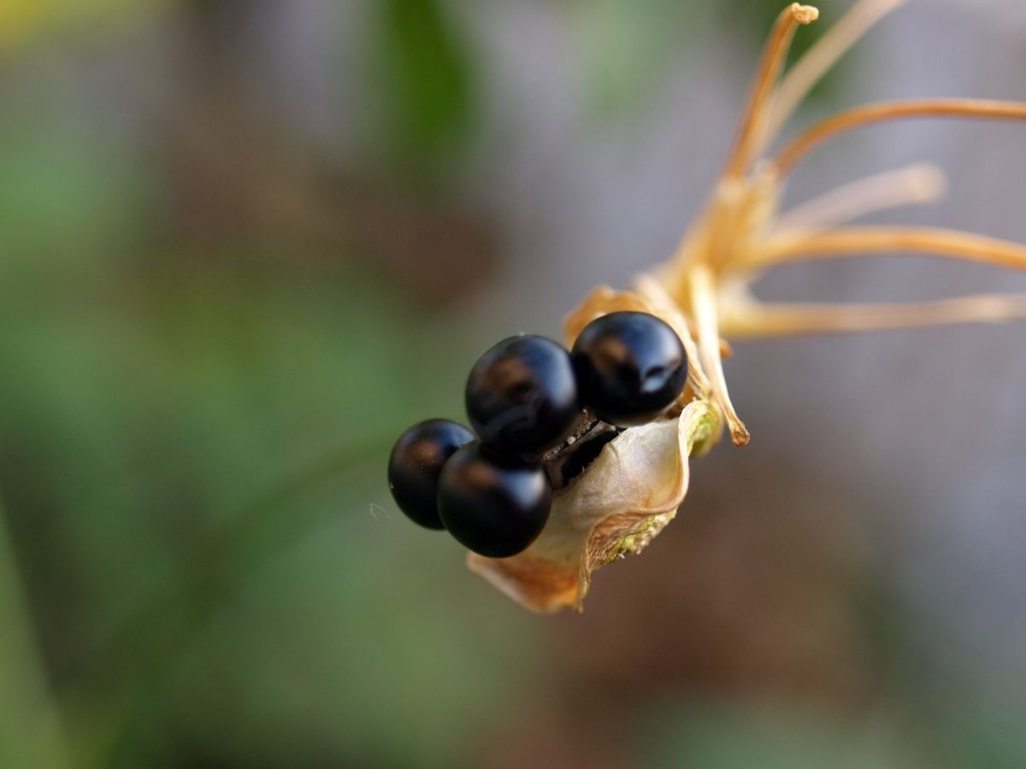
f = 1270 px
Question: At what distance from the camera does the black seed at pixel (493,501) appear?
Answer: 5.4 centimeters

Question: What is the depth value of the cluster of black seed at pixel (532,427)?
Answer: 5.3 centimeters

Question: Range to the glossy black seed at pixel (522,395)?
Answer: 5.3 centimeters

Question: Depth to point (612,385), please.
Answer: 5.5 centimeters

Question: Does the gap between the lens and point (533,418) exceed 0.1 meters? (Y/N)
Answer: N

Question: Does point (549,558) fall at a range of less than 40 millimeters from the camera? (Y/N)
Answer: N

